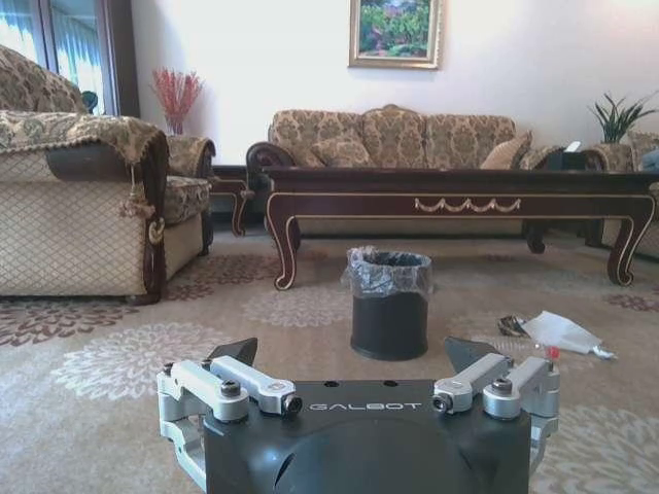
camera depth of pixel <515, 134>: 3399 mm
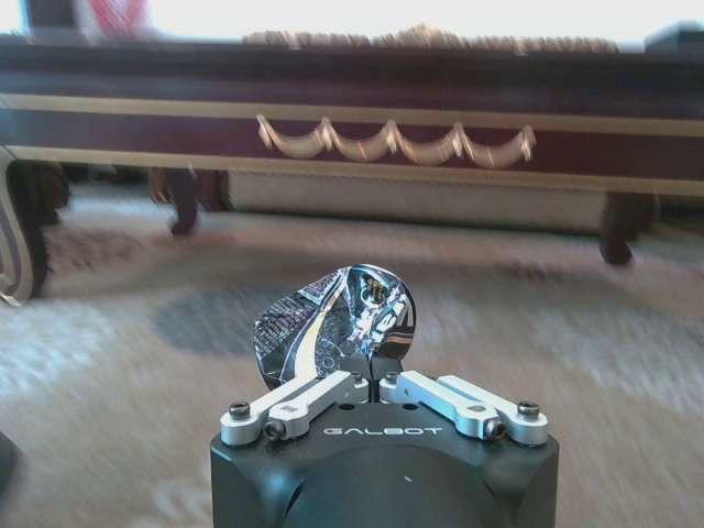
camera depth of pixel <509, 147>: 702 mm
